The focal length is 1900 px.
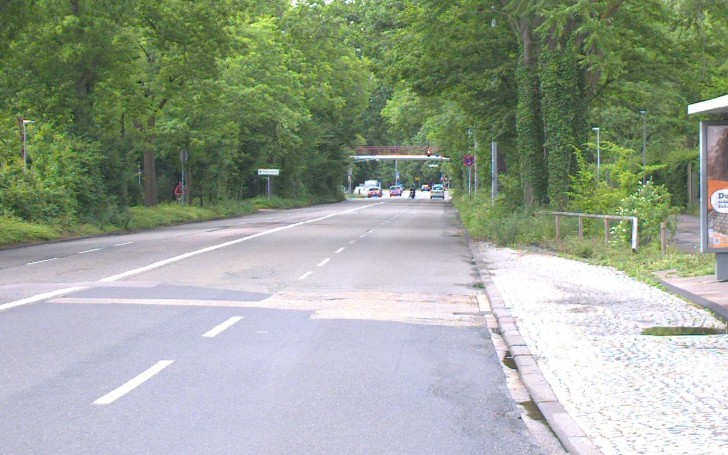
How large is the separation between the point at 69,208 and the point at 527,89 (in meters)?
17.2

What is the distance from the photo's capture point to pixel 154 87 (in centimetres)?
7515

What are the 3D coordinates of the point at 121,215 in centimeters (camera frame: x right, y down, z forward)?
(-864, -44, 6773)

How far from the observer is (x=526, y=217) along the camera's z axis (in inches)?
1918

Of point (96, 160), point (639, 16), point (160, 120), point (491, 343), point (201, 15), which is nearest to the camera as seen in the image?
point (491, 343)

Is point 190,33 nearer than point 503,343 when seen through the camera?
No

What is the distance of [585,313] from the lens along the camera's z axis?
23327mm

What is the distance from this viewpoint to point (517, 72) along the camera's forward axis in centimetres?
5181

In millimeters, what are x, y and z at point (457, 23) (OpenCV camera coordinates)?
(2405, -5207, 48982)

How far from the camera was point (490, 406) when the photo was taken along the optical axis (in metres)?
13.9

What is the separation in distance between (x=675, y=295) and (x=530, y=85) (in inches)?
1008

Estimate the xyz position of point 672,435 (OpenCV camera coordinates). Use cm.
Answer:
(194, 130, 1201)

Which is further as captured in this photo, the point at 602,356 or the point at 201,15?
the point at 201,15

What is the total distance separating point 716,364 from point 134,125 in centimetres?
6176

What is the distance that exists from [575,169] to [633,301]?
2259 centimetres

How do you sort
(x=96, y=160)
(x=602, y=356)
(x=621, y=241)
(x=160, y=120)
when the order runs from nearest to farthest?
(x=602, y=356), (x=621, y=241), (x=96, y=160), (x=160, y=120)

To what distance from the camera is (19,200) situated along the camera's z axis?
5653 centimetres

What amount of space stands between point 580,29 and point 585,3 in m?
2.09

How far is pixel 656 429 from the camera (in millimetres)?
12408

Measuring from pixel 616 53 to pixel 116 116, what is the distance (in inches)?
988

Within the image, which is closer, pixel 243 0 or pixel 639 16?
pixel 639 16

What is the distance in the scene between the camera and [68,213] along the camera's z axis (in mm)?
60448

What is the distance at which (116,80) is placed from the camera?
229 ft
